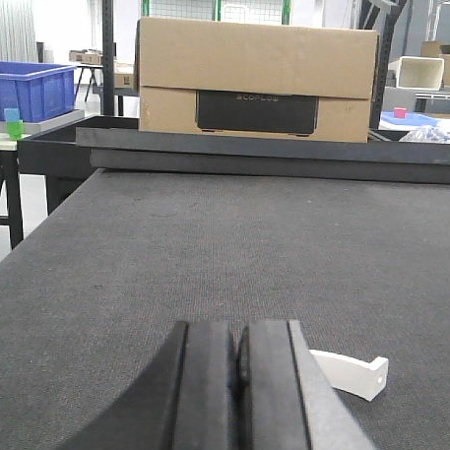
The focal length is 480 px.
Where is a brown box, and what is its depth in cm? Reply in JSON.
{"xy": [237, 73], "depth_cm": 95.6}
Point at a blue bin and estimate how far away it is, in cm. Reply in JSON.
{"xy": [38, 89], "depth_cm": 158.6}
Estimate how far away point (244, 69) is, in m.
0.956
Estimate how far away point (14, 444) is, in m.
0.300
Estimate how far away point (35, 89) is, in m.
1.571
